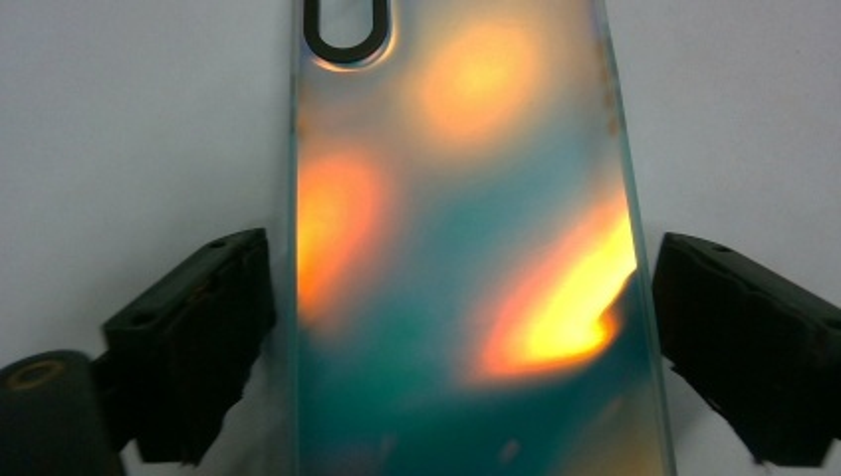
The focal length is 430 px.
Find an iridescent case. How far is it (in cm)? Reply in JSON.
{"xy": [477, 361], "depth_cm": 8.5}
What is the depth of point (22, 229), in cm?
10.2
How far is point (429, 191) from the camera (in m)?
0.092
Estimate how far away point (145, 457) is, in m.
0.062
